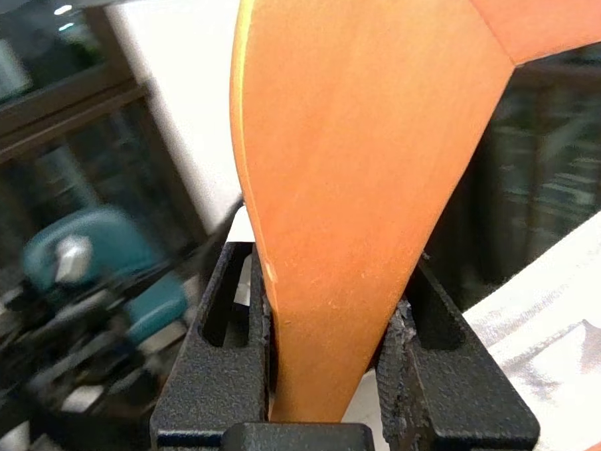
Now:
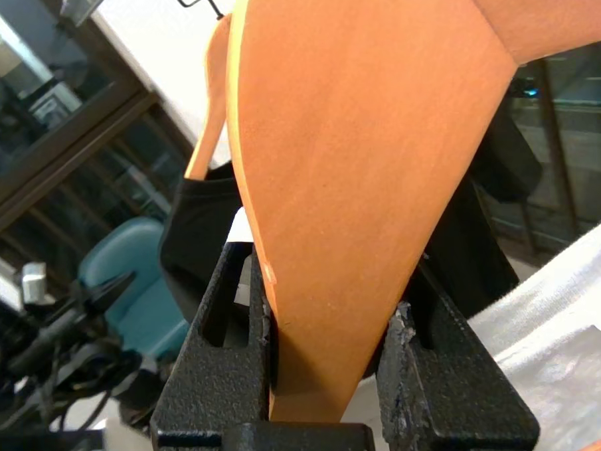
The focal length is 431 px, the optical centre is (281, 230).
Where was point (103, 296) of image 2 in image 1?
[133, 286]
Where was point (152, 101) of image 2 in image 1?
[139, 92]
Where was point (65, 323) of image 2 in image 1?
[91, 308]
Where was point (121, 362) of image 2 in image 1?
[129, 357]
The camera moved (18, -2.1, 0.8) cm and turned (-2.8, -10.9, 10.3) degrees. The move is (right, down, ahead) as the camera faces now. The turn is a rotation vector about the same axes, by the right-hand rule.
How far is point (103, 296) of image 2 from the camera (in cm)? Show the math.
In image 1: (133, 286)
Lens distortion: small
Corrected for the turn = (133, 286) rotated by (2.8, 10.9, -10.3) degrees = (230, 280)
Shift in x = 230 - 103 = 127 px
Pixels from centre = 230 - 281 = -51 px
Depth = (focal length × move right - pixels from centre × move ahead) / shift = (431 × 18 - (-51) × 0.8) / 127 = (7758 - (-40.8)) / 127 = 7798.8 / 127 = 61.4 cm
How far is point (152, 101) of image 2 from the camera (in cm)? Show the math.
In image 1: (139, 92)
Lens distortion: small
Corrected for the turn = (139, 92) rotated by (2.8, 10.9, -10.3) degrees = (201, 95)
Shift in x = 201 - 152 = 49 px
Pixels from centre = 201 - 281 = -80 px
Depth = (focal length × move right - pixels from centre × move ahead) / shift = (431 × 18 - (-80) × 0.8) / 49 = (7758 - (-64)) / 49 = 7822 / 49 = 159.6 cm
